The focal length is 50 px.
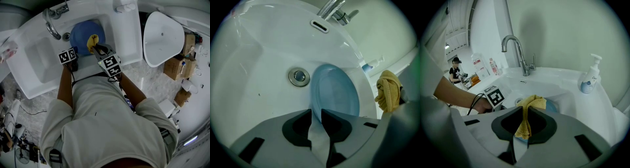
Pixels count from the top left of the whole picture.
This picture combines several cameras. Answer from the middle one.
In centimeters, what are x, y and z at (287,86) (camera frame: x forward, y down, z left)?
(11.2, 0.4, 6.9)

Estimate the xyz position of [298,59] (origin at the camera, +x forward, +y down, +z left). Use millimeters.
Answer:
(146, -81, 56)

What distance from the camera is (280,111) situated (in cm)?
8.3

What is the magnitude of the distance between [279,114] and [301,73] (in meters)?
0.119

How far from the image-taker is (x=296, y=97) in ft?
0.374

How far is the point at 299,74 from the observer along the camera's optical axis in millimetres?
139

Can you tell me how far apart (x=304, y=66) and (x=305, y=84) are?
62 millimetres

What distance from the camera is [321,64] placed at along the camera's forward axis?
0.183m

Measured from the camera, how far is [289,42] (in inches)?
4.22

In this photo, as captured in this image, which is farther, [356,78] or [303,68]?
[356,78]

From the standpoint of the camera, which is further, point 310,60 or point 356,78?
point 356,78

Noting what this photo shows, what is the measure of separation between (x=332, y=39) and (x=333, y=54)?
0.053 meters

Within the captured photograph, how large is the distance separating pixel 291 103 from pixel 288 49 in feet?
0.505

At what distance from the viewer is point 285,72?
0.118 m

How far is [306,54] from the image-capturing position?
5.73 inches

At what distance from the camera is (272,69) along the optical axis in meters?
0.100

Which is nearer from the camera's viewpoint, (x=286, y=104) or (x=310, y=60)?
(x=286, y=104)
